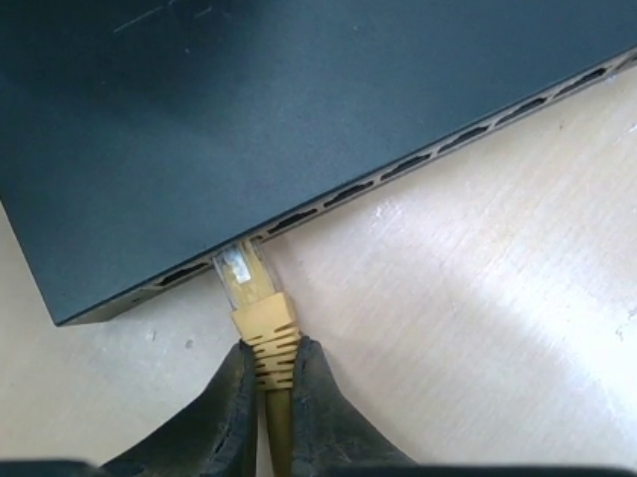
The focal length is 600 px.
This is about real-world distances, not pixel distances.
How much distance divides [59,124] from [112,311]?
0.143ft

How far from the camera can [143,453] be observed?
78mm

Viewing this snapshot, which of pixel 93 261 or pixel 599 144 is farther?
pixel 599 144

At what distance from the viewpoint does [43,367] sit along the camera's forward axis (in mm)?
151

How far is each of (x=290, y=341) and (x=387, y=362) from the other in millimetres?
26

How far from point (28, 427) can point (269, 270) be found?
2.97 inches

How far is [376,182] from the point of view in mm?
142

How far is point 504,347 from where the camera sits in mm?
145

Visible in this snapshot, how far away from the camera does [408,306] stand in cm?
14.7

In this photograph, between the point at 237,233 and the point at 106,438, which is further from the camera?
the point at 106,438

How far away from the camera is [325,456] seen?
0.077 m

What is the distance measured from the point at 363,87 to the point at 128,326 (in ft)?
0.270

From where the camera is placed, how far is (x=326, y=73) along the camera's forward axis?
12.8cm

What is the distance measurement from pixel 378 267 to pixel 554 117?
0.185 feet

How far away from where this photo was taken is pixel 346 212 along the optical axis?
0.494 ft

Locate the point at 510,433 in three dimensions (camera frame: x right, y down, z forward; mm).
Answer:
(46, 47, 143)

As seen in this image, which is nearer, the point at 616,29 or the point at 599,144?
the point at 616,29

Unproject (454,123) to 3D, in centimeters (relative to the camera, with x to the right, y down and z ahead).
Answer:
(2.8, -2.4, 12.6)

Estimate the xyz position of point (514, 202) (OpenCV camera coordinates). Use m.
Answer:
(0.048, -0.009, 0.148)

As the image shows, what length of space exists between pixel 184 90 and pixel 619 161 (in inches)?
4.09

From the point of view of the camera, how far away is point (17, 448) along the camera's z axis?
14.9 centimetres
